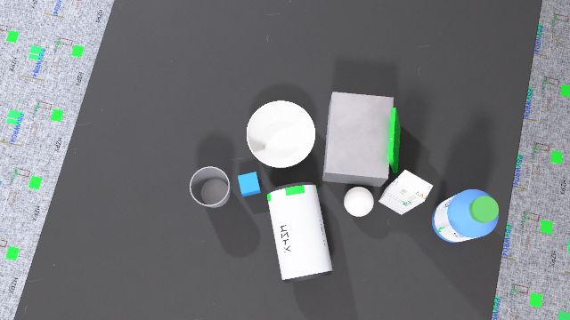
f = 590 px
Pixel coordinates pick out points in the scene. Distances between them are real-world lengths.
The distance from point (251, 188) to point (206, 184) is 7 centimeters.
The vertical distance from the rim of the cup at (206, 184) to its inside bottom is 6 centimeters.
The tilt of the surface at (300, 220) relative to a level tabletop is 6 deg.
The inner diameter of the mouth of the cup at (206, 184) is 5 centimeters.
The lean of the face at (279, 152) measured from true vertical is 90 deg.
